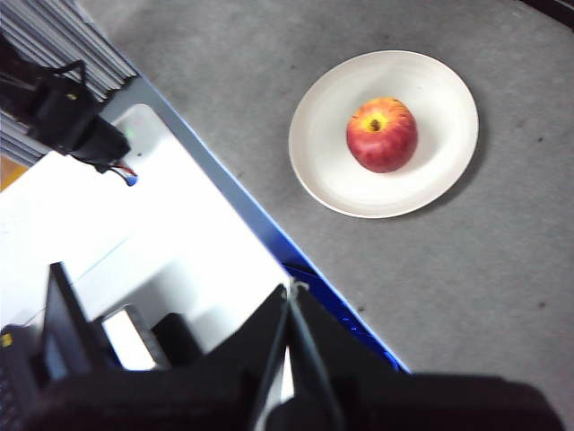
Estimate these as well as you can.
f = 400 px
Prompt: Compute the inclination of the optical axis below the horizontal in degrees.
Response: 65 degrees

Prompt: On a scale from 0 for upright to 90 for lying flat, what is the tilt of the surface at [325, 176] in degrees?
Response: 76 degrees

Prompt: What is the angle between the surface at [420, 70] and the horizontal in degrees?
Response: 30 degrees

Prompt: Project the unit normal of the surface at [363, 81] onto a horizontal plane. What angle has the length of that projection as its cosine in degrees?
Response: 69 degrees

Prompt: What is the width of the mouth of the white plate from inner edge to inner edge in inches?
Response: 7.3 inches

